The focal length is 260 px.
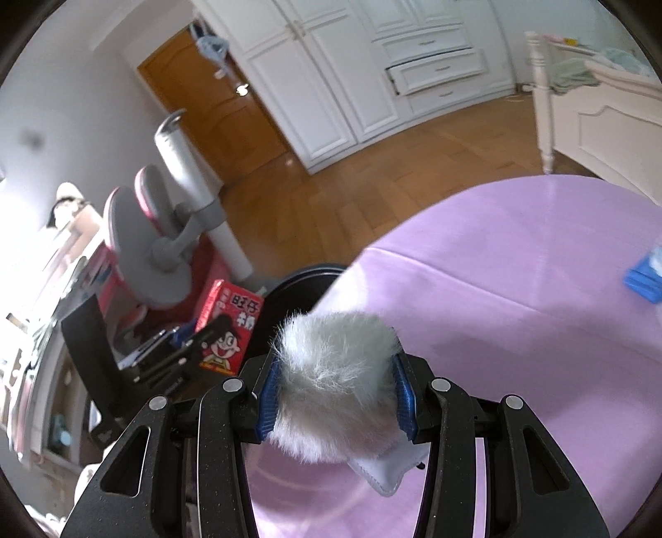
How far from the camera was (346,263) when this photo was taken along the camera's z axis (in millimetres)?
1067

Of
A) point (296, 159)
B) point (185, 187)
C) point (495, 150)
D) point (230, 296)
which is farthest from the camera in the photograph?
point (296, 159)

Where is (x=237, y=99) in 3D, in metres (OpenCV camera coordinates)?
(-1.026, -1.896, 2.139)

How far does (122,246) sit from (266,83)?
1459 millimetres

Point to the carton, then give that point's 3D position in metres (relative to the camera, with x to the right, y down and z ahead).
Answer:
(230, 327), at (-0.097, 0.049, 0.225)

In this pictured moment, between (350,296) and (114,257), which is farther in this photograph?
(114,257)

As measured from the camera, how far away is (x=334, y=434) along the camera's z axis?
0.293 feet

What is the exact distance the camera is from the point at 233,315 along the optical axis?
0.234m

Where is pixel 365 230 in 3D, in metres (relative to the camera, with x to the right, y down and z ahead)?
(0.150, -0.208, 1.148)

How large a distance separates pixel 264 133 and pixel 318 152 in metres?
1.212

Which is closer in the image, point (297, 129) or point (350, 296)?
point (350, 296)

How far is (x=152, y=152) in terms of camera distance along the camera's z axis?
5.531 ft

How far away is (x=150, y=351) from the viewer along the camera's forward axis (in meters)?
0.201

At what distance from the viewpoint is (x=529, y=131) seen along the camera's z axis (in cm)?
106.3

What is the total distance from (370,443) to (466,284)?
0.152m

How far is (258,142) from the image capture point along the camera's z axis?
2.537 metres

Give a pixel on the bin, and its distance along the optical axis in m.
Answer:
(290, 298), 0.475 m

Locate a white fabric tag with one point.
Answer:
(390, 467)

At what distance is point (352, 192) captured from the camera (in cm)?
140.5

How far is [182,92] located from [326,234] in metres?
2.487

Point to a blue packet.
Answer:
(646, 277)
